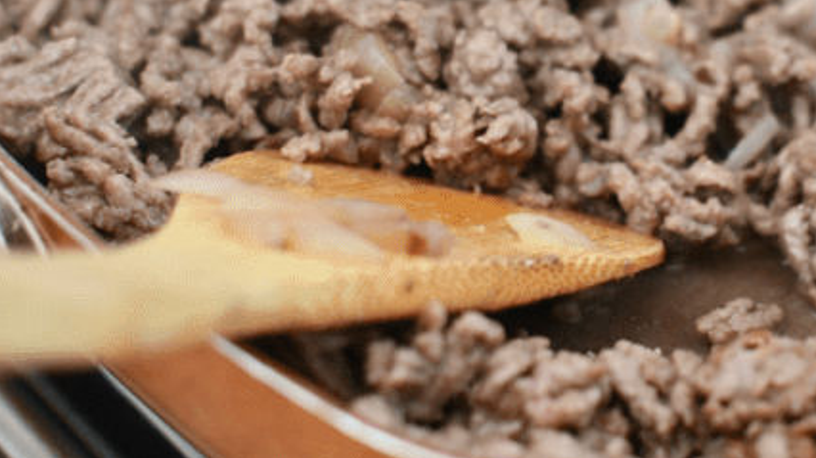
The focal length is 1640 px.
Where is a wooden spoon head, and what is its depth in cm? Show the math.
Pixel: (414, 278)
Edges: (167, 223), (657, 263)
Size in pixels = √((657 - 167)² + (263 - 223)²) = 492 px
Real size ≈ 10.5 cm
Depth = focal length · real size / size in pixels = 1640 · 10.5 / 492 = 35.0 cm
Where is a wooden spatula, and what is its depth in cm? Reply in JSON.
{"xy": [251, 273], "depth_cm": 29.8}
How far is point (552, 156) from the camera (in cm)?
40.3
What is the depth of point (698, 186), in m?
0.400
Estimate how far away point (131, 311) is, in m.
0.272
